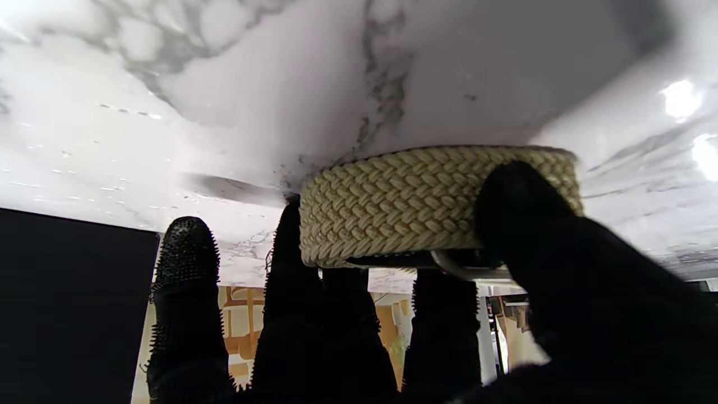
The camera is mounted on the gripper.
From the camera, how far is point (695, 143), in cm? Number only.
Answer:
10.0
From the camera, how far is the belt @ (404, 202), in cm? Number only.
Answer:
8.8
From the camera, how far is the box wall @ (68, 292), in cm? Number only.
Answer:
15.3
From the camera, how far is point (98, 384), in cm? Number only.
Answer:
15.3
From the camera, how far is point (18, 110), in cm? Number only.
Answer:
7.7
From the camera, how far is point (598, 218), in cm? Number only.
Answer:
18.1
